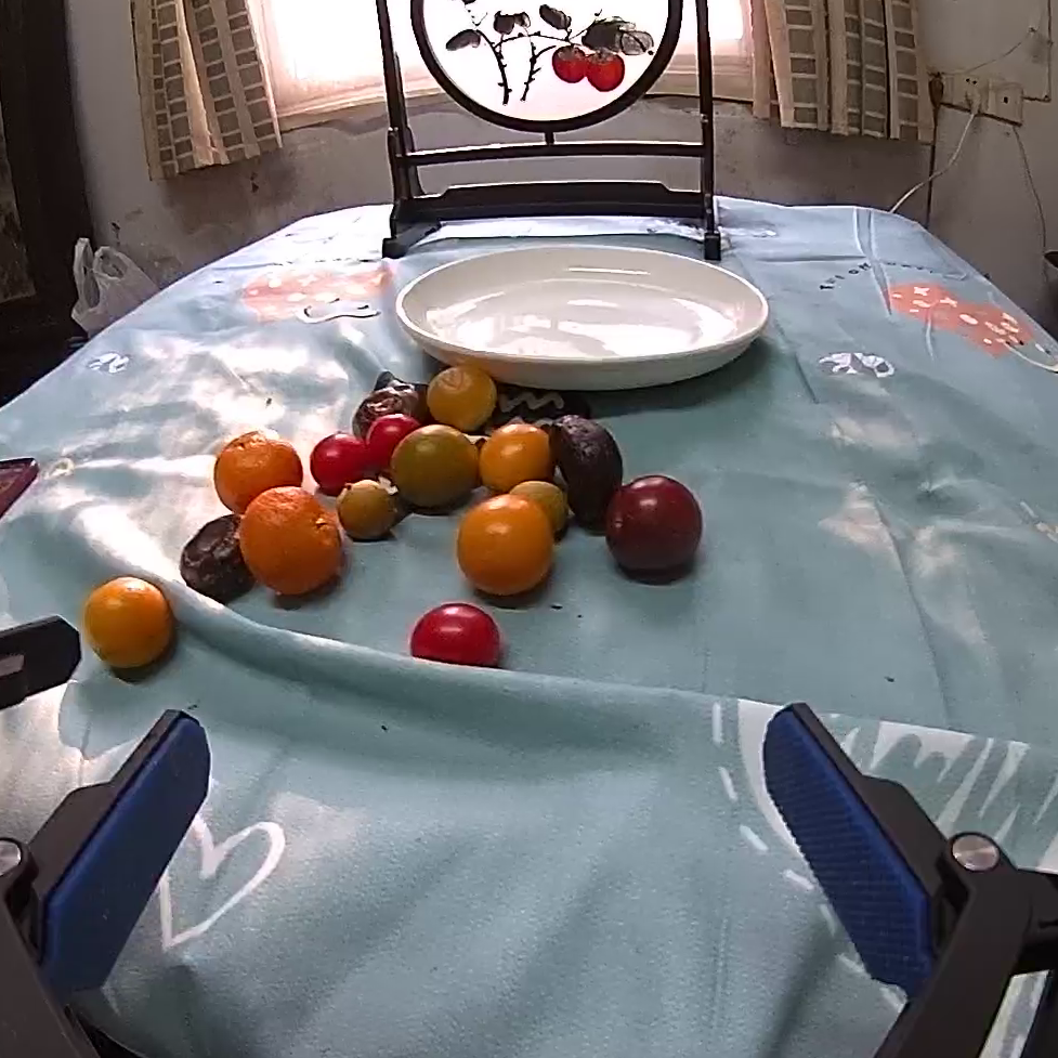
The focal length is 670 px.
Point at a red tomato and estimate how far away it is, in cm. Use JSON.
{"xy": [456, 636], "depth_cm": 22.2}
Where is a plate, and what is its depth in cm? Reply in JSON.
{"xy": [583, 318], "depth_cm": 47.3}
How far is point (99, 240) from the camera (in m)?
1.53
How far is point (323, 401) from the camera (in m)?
0.42
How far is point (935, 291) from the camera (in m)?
0.47
